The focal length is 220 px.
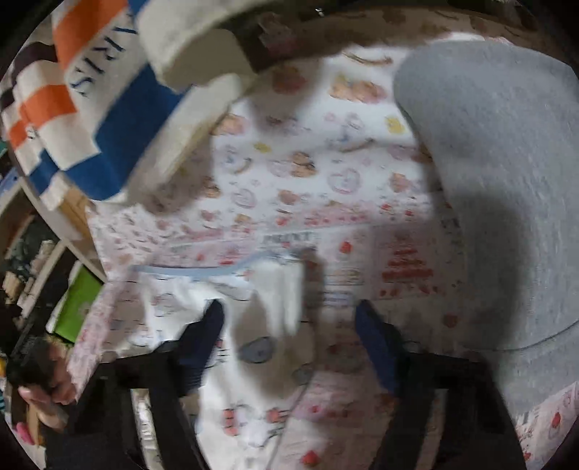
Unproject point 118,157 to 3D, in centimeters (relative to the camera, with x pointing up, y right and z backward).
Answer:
(8.9, -17.5, -16.5)

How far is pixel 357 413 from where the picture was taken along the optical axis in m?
0.095

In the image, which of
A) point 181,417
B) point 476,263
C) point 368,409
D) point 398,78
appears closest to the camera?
point 181,417

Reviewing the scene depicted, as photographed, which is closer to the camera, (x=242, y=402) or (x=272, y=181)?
(x=242, y=402)

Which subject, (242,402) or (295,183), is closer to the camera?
(242,402)

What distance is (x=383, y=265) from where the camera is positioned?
158 millimetres

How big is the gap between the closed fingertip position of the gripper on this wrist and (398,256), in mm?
91

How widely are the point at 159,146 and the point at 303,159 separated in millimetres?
154

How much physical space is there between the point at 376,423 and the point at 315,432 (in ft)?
0.118

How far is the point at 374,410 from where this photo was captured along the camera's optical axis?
9.3 centimetres

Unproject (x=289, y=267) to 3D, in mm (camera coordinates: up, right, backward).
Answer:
(-15, 0, -143)

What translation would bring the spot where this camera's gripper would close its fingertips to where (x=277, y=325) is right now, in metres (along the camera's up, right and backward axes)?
(-0.006, -0.008, 0.016)

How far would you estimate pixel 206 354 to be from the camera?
8.4 cm

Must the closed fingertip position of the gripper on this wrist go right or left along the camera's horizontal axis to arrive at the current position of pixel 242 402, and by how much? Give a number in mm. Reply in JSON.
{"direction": "left", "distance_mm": 28}

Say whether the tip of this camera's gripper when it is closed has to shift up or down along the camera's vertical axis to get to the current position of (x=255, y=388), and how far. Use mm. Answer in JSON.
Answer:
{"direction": "down", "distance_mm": 40}

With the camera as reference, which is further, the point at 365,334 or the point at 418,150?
the point at 418,150

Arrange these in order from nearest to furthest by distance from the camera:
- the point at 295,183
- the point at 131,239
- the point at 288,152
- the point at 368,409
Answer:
the point at 368,409, the point at 288,152, the point at 295,183, the point at 131,239

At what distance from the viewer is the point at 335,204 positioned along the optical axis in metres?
0.244

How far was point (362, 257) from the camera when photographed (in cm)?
17.0

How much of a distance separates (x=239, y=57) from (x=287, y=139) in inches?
3.66

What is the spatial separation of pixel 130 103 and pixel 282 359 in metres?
0.247

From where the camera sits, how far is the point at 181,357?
0.069 metres

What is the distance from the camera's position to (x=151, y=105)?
0.510ft

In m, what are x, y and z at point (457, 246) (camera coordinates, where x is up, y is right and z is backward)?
(-0.002, 0.130, -0.137)

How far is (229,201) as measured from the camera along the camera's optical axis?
0.290 meters

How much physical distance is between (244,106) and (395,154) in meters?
0.150

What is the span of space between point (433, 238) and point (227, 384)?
183mm
